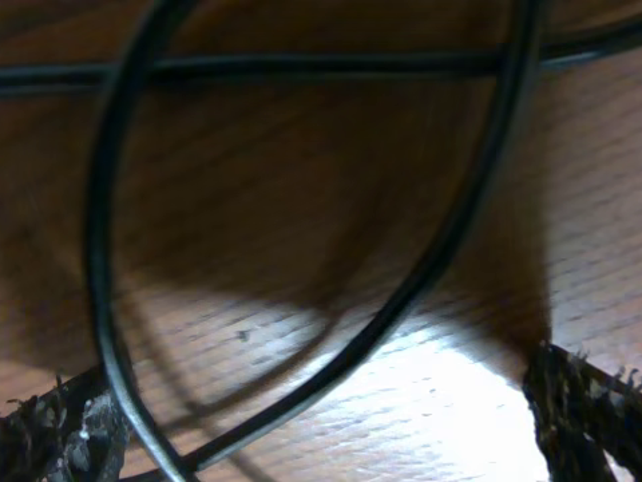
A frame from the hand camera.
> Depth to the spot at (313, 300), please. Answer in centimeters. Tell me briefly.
The spot at (313, 300) has a depth from the camera of 9.0 cm.
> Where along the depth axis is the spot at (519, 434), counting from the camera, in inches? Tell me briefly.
From the lens, the spot at (519, 434) is about 4.1 in away.
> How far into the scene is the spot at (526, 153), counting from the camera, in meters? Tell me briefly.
The estimated depth of the spot at (526, 153) from the camera is 0.078 m.
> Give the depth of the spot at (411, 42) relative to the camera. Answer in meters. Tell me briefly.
Seen from the camera, the spot at (411, 42) lies at a depth of 0.071 m.
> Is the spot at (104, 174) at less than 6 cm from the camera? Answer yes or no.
No
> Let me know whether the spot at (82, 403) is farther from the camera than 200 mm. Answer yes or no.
No
